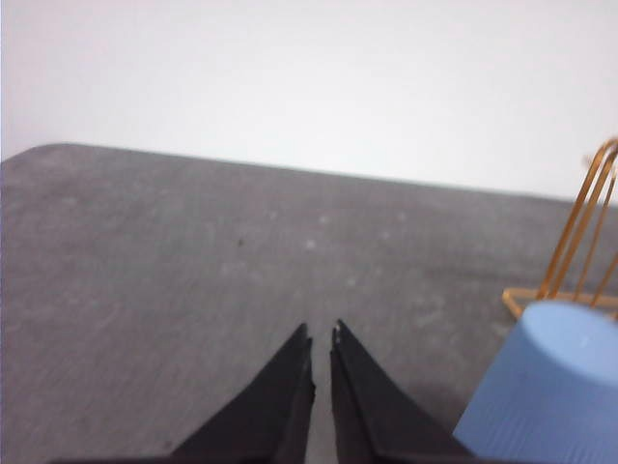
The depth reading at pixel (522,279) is 19.1 in.
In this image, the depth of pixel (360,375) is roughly 3.7 in.
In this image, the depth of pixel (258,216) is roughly 21.8 in.
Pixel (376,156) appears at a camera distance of 28.7 in.
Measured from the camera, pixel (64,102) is 27.0 in away.
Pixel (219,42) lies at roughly 25.6 in from the camera.
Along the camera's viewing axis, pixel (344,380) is 3.7 in out.
